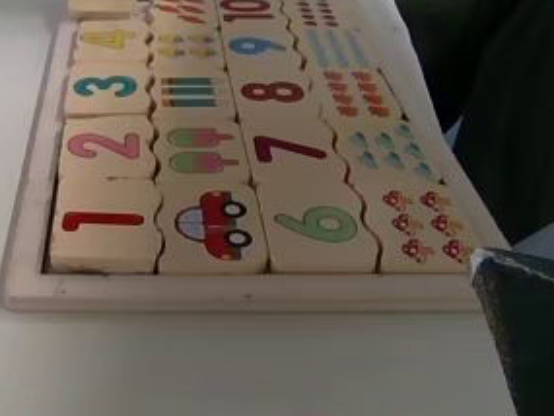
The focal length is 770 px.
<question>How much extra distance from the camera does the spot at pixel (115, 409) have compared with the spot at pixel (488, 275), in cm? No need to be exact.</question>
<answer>Around 5 centimetres.</answer>
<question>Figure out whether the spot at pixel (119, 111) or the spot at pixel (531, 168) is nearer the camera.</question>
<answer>The spot at pixel (119, 111).</answer>
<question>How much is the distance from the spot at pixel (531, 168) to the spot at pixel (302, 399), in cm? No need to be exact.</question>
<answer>Around 86 centimetres.</answer>
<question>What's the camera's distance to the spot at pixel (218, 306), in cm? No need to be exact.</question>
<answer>Around 18 centimetres.</answer>
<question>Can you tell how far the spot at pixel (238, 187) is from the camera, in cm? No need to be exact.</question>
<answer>Around 22 centimetres.</answer>
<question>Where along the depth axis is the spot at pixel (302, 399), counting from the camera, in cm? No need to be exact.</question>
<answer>Around 17 centimetres.</answer>
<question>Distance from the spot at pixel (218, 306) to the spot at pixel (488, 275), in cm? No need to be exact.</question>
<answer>Around 9 centimetres.</answer>
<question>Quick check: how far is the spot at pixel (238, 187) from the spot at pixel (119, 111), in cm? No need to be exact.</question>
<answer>Around 5 centimetres.</answer>
